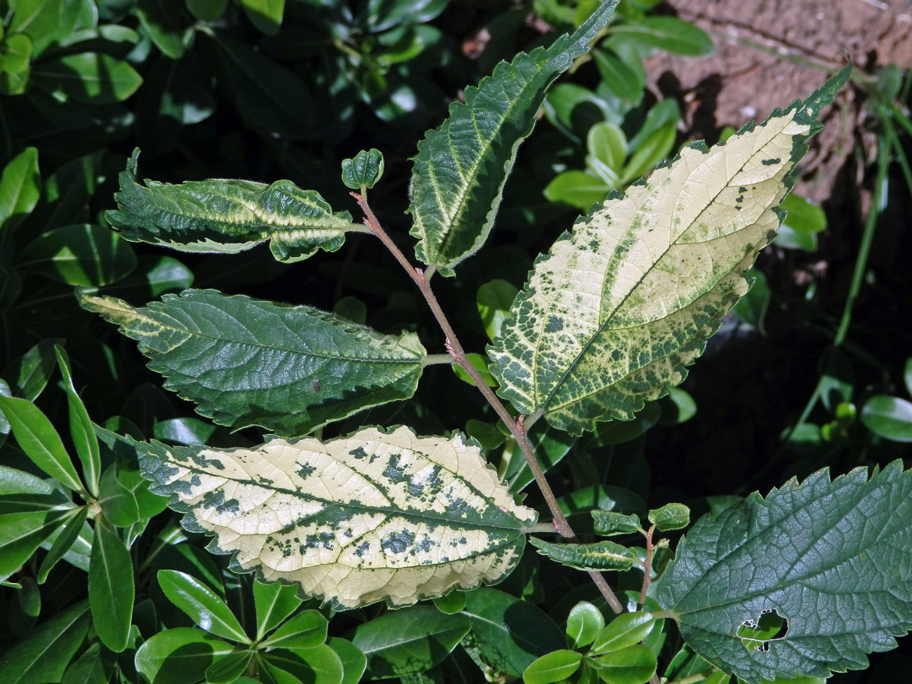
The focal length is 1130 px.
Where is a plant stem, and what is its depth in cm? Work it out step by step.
Position in the image: (482, 389)
Edges: (355, 192), (621, 612)
Span in the image = sqrt((621 - 355)^2 + (612 - 192)^2) = 497 px
True span ≈ 12.2 cm
Distance = focal length * true span / span in the image = 1130 * 12.2 / 497 = 27.7 cm
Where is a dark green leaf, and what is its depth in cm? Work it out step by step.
Position in the image: (274, 342)
Edges: (83, 304), (416, 383)
Span in the image = sqrt((416 - 83)^2 + (383 - 304)^2) = 342 px
True span ≈ 8.2 cm
Distance = focal length * true span / span in the image = 1130 * 8.2 / 342 = 27.1 cm
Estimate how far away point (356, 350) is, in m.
0.27
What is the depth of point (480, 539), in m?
0.27
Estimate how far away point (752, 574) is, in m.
0.28
